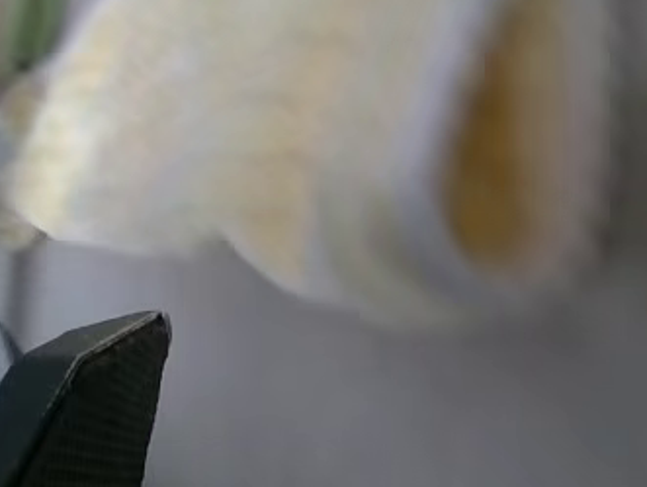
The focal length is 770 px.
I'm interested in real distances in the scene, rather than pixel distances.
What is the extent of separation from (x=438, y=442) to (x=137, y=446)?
0.07m

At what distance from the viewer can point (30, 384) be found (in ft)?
0.24

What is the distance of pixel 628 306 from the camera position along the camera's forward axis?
0.353ft

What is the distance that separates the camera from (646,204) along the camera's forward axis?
0.350 ft

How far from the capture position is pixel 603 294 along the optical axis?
0.11 meters

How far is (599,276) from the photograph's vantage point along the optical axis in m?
0.11

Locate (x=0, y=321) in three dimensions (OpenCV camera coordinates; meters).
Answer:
(-0.217, 0.053, 0.526)

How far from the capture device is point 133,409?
0.09 metres

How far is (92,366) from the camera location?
0.248 feet

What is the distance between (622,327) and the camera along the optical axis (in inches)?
4.25

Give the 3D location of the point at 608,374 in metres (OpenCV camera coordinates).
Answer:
(0.041, 0.019, 0.109)

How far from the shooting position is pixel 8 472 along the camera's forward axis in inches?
2.39

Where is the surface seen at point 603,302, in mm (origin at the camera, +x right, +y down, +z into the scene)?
(41, 9, 111)
